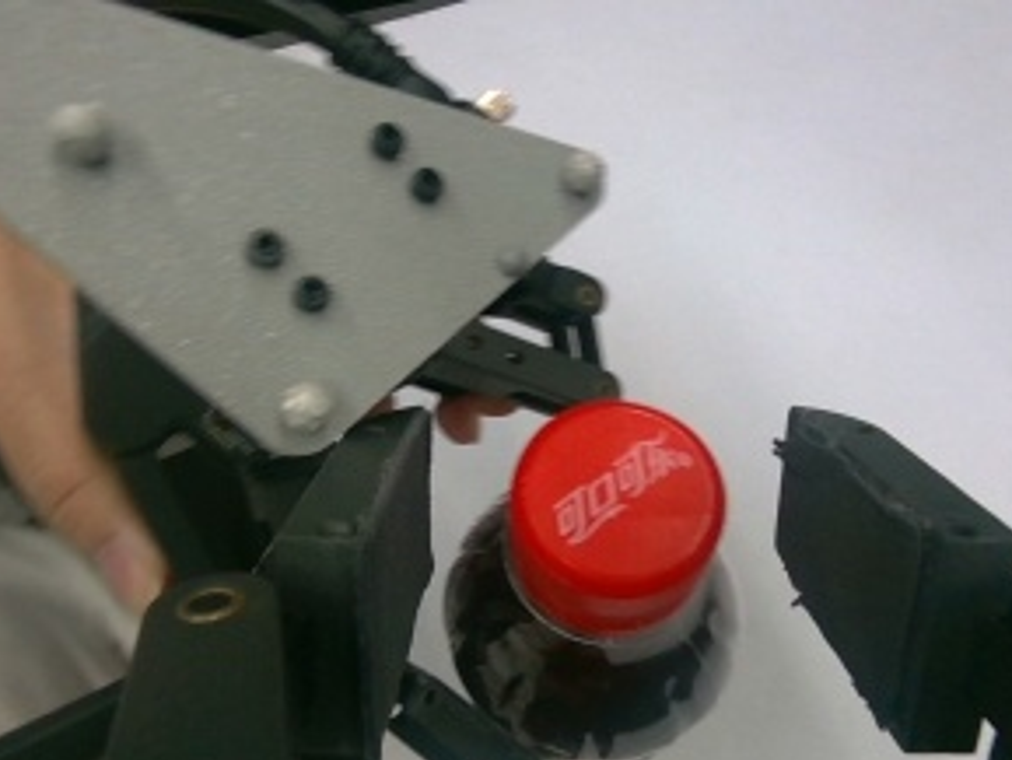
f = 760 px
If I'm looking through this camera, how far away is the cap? The depth is 9 centimetres.
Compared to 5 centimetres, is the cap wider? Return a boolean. false
